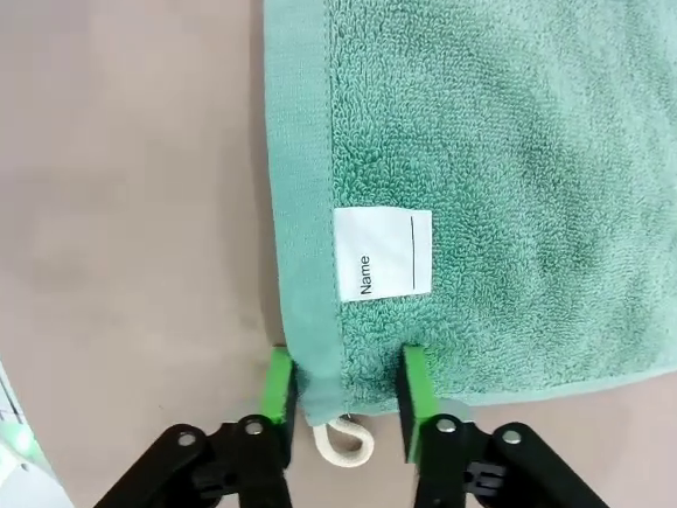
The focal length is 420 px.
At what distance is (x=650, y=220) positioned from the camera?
5.60 inches

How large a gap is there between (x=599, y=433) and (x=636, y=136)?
0.502 ft

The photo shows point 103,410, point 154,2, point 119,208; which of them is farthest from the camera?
point 103,410

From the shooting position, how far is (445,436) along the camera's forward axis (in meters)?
0.10

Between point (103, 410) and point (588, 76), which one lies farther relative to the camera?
point (103, 410)

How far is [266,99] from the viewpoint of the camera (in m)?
0.12

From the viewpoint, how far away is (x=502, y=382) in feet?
0.53

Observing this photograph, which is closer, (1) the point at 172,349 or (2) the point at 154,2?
(2) the point at 154,2

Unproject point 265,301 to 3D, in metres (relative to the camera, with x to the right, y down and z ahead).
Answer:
(-0.025, 0.016, 0.144)

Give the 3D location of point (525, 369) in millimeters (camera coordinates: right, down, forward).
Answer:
(78, 48, 161)

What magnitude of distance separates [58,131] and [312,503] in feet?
0.64

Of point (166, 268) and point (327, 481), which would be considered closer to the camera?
point (166, 268)

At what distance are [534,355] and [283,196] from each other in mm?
118

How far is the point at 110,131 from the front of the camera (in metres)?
0.12

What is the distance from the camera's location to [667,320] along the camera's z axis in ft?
0.53

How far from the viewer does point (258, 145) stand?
12.6 cm

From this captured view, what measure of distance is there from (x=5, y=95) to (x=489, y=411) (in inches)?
9.18

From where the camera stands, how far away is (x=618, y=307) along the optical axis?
0.15 m

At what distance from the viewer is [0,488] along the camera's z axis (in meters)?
0.28

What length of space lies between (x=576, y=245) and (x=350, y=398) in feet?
0.34

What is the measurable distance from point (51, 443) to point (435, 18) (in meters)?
0.25

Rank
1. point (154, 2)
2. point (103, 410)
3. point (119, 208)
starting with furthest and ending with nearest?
point (103, 410) → point (119, 208) → point (154, 2)

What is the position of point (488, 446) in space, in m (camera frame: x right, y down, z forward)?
(0.039, 0.049, 0.096)
